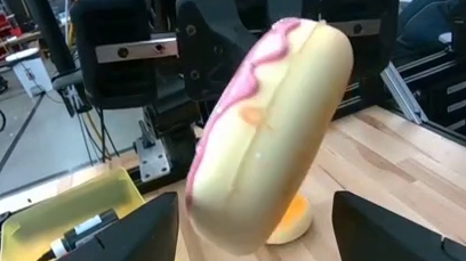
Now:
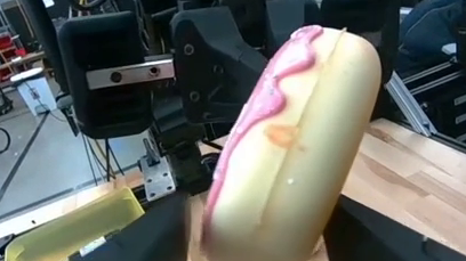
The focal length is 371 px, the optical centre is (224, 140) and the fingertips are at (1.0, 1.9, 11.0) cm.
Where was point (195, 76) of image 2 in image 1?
[196, 56]
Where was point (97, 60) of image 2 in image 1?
[106, 36]
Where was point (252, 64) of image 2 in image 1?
[242, 46]
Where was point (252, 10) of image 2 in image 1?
out of view
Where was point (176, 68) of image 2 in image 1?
[179, 47]
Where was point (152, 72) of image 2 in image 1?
[157, 49]
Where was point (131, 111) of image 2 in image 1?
[137, 84]
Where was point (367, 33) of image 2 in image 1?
[364, 21]
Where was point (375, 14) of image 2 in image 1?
[374, 1]
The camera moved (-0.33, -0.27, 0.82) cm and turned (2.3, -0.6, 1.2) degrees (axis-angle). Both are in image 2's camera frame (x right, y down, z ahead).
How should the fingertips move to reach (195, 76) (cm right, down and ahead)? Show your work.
In image 1: (196, 56)
Lens distortion: small
Corrected for the turn = (196, 56) rotated by (-2.3, 0.6, -1.2) degrees = (199, 72)
Disparity in x = 199 − 195 = 4 px, too small to triangulate
Estimated depth ≈ 18.3 cm
Right of the camera = (x − centre x) × depth / focal length = (195 − 224) × 18.3 / 371 = -1.4 cm
Down from the camera = (y − centre y) × depth / focal length = (76 − 140) × 18.3 / 371 = -3.2 cm
From the fingertips = (right, down, depth) − fingertips = (-1.4, -3.2, 18.3) − (1.0, 1.9, 11.0) = (-2.4, -5.1, 7.3) cm
If I closed now, would that point be between the fingertips? no
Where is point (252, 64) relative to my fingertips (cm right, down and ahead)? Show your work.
In image 1: (242, 46)
Lens distortion: small
Corrected for the turn = (242, 46) rotated by (-2.3, 0.6, -1.2) degrees = (244, 61)
Disparity in x = 244 − 252 = -8 px, too small to triangulate
Estimated depth ≈ 15.0 cm
Right of the camera = (x − centre x) × depth / focal length = (252 − 224) × 15.0 / 371 = 1.1 cm
Down from the camera = (y − centre y) × depth / focal length = (64 − 140) × 15.0 / 371 = -3.1 cm
From the fingertips = (right, down, depth) − fingertips = (1.1, -3.1, 15.0) − (1.0, 1.9, 11.0) = (0.1, -5.0, 4.0) cm
If I closed now, would that point be between the fingertips? no
